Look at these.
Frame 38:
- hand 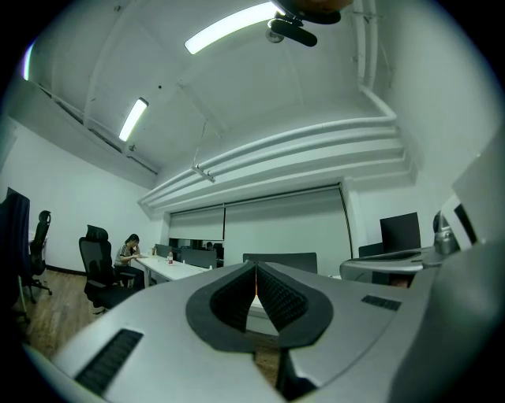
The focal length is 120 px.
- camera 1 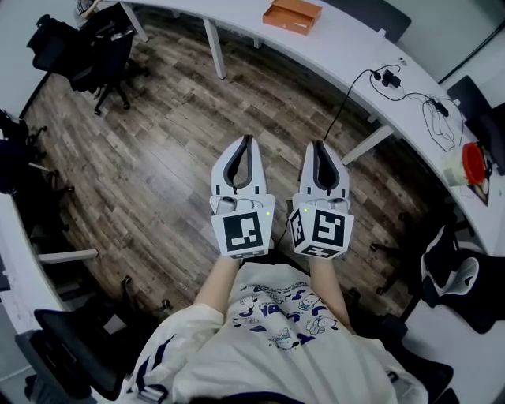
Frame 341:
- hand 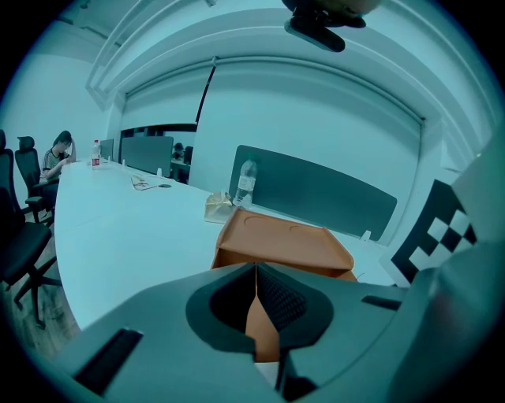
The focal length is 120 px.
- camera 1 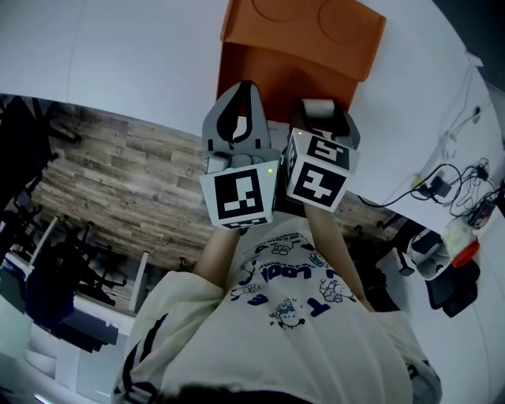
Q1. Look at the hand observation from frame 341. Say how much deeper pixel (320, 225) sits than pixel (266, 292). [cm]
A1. 43

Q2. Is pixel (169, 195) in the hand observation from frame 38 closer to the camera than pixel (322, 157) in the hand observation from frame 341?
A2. no

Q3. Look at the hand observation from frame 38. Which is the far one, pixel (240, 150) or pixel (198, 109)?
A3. pixel (198, 109)

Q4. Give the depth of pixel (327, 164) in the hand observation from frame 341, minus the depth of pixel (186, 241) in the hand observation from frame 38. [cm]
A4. -186

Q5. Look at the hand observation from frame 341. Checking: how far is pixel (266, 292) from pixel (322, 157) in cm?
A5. 81

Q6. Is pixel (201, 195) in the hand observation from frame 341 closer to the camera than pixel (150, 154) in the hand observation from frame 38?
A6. yes

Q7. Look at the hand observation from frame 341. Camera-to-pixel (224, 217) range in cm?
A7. 36

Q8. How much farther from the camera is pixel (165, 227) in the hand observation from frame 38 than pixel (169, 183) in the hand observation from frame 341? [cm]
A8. 207

